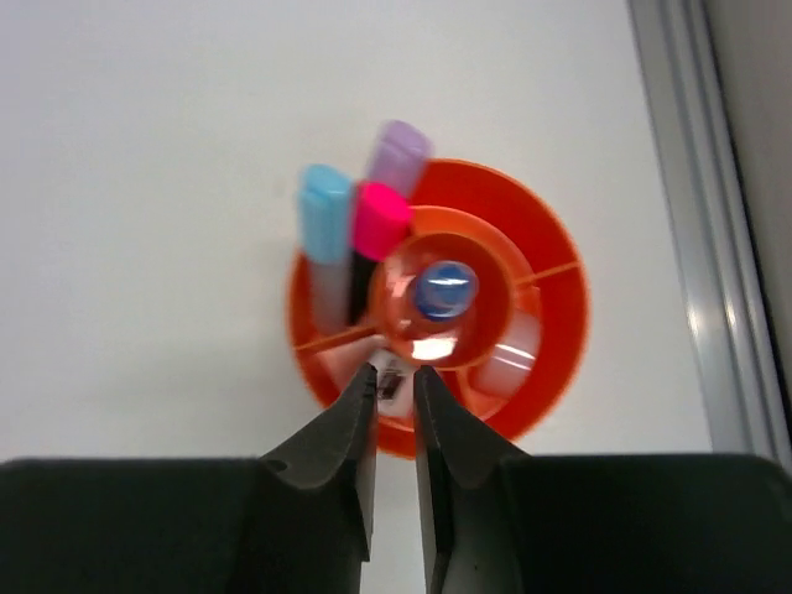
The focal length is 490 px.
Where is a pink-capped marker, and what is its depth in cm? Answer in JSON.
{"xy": [381, 222], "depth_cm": 21.5}
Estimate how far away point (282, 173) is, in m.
0.340
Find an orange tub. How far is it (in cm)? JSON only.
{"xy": [563, 265], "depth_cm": 25.3}
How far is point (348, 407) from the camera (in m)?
0.106
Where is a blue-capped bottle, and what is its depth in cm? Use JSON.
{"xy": [444, 291], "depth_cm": 17.2}
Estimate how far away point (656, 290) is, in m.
0.337
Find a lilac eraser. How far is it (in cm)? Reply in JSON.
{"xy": [399, 154], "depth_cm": 20.8}
